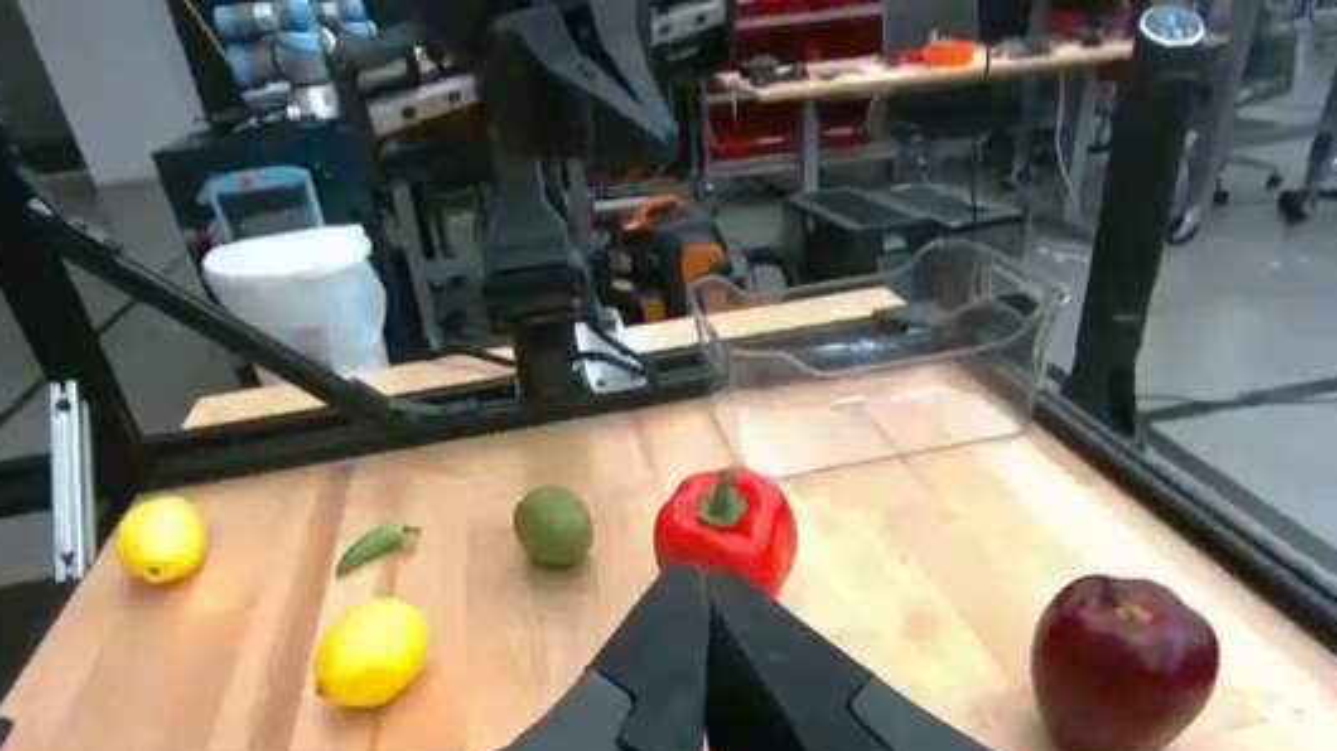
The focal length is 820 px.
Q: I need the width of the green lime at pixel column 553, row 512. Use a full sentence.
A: To fit around the green lime at pixel column 553, row 512, the fingers should spread 1.9 inches.
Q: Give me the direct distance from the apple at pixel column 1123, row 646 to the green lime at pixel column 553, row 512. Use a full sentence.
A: The vector from the apple at pixel column 1123, row 646 to the green lime at pixel column 553, row 512 has a length of 12.6 inches.
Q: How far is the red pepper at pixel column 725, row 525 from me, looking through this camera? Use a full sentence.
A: Looking through the camera, the red pepper at pixel column 725, row 525 is about 17.6 inches away.
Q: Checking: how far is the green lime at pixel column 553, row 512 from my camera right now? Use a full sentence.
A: The z-distance from the camera to the green lime at pixel column 553, row 512 is 20.7 inches.
